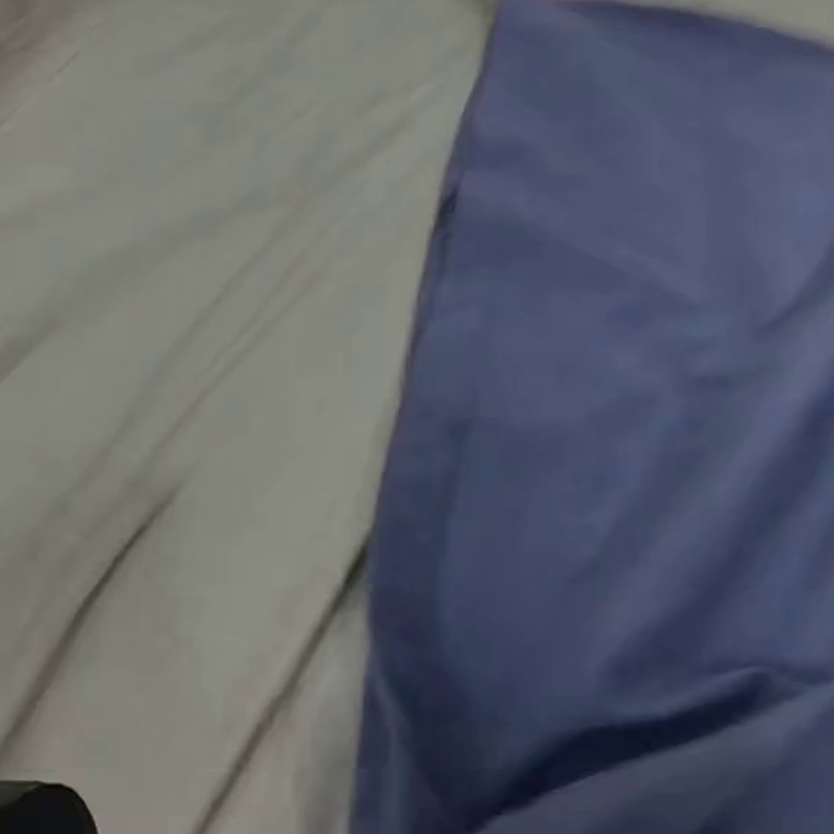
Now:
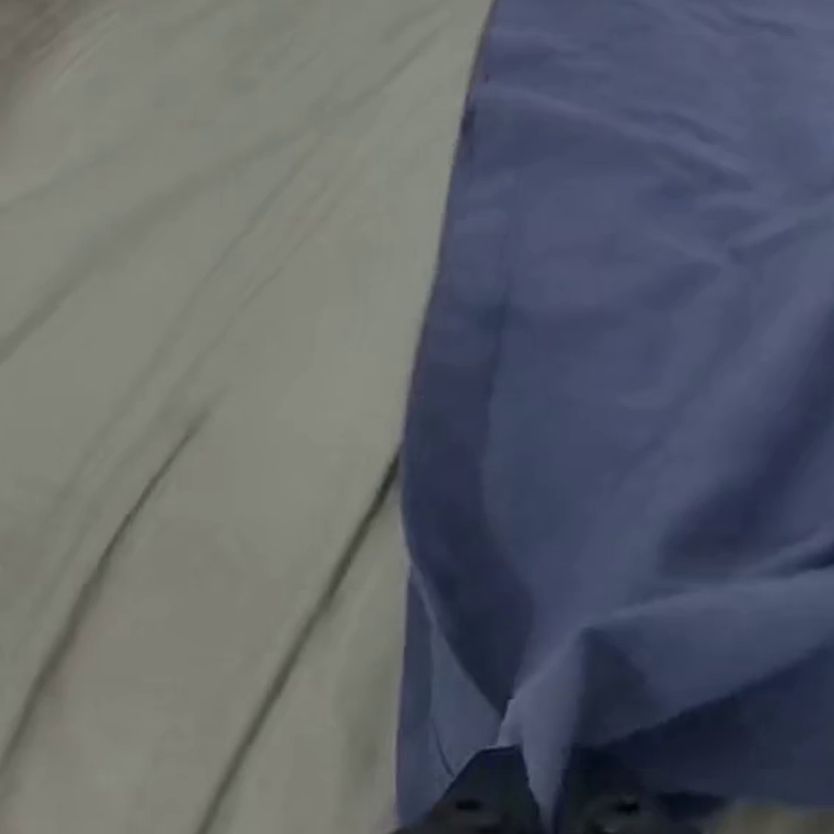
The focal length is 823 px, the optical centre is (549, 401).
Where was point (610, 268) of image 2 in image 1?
[570, 389]
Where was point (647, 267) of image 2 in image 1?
[605, 391]
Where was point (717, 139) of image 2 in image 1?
[680, 265]
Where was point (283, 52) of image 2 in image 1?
[265, 106]
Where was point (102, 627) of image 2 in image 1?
[68, 693]
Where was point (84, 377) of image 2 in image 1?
[53, 431]
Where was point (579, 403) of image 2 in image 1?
[534, 523]
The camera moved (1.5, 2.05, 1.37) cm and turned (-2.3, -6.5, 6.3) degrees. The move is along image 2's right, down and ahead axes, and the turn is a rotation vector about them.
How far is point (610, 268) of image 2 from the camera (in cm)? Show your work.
In image 1: (570, 389)
Lens distortion: small
With the camera's turn undone = (570, 389) rotated by (2.3, 6.5, -6.3) degrees = (661, 348)
Shift in y = 348 − 268 = 80 px
Pixels from centre = 348 − 401 = -53 px
Depth = (focal length × move down − pixels from centre × move ahead) / shift = (823 × 2.05 − (-53) × 1.37) / 80 = (1687.15 − (-72.61)) / 80 = 1759.76 / 80 = 22.0 cm
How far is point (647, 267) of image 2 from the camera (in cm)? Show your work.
In image 1: (605, 391)
Lens distortion: small
With the camera's turn undone = (605, 391) rotated by (2.3, 6.5, -6.3) degrees = (697, 346)
Shift in y = 346 − 267 = 79 px
Pixels from centre = 346 − 401 = -55 px
Depth = (focal length × move down − pixels from centre × move ahead) / shift = (823 × 2.05 − (-55) × 1.37) / 79 = (1687.15 − (-75.35)) / 79 = 1762.5 / 79 = 22.3 cm
